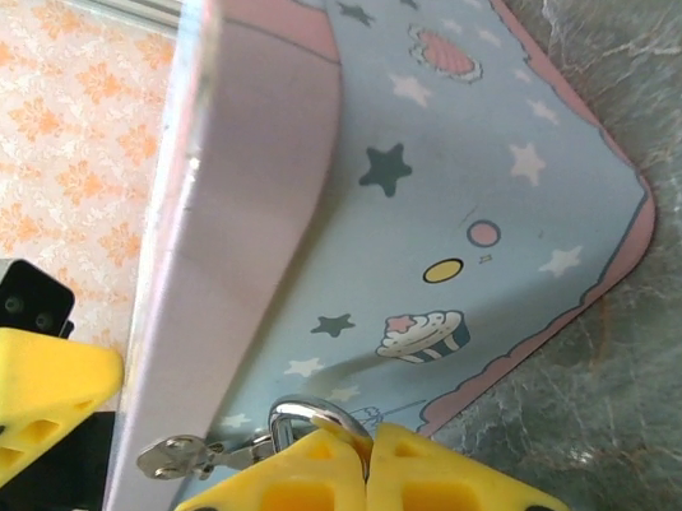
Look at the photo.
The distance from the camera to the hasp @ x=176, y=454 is 10.4 cm.
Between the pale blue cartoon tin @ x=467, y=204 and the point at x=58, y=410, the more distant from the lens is the point at x=58, y=410.
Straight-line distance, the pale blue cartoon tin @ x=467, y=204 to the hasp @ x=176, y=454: 8.0 cm.
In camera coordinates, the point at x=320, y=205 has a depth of 6.0 cm.
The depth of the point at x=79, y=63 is 69.0 cm.
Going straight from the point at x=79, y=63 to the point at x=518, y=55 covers 74.3 cm.
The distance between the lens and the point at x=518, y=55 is 9.4 cm.
